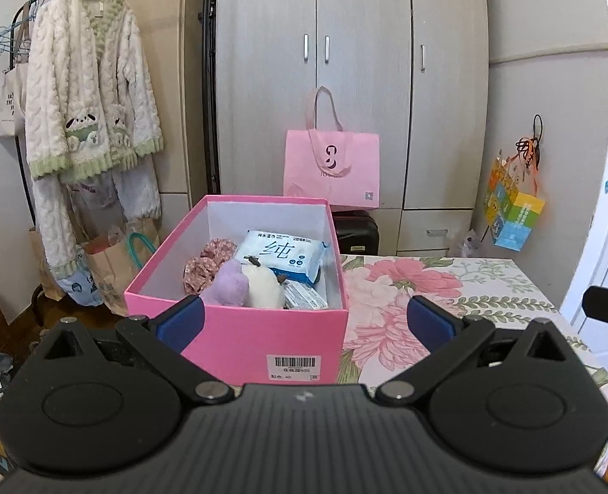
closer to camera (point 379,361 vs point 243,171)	point 379,361
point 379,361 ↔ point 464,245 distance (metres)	1.046
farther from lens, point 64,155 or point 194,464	point 64,155
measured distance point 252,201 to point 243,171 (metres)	0.652
